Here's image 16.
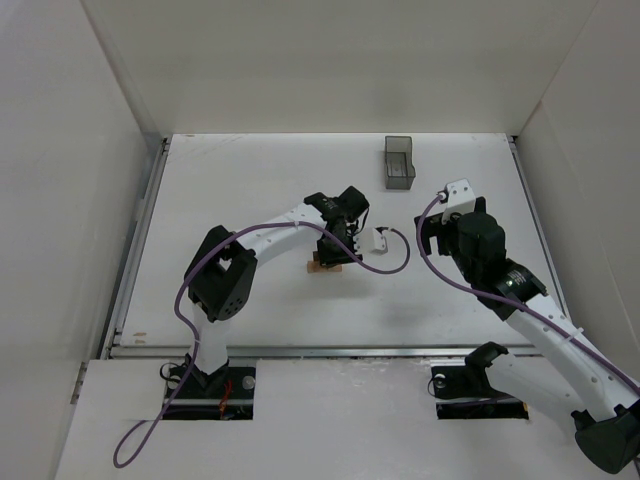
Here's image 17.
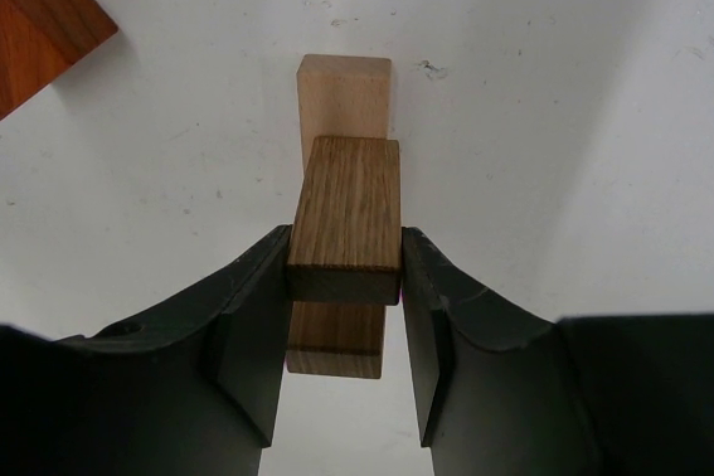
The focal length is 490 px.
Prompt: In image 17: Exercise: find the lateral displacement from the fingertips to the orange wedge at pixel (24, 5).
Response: 3.5 in to the left

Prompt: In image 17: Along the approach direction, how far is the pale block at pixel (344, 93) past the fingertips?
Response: around 1.6 in

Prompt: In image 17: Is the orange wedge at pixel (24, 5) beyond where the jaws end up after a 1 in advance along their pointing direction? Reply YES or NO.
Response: YES

